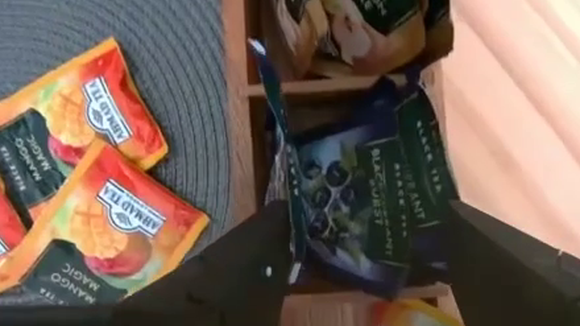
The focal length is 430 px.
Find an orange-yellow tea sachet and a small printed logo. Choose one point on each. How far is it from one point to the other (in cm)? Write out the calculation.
Orange-yellow tea sachet: at (82, 104), depth ≈ 19.8 cm
Small printed logo: at (135, 217), depth ≈ 19.4 cm
Offset in the image plane ≈ 5.8 cm
Depth offset = 19.8 - 19.4 = 0.4 cm
Distance = √(offset in the image plane² + depth offset²) = √(5.8² + 0.4²) = 5.8 cm
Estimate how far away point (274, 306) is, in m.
0.087
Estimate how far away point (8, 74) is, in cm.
20.6
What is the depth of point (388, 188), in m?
0.135
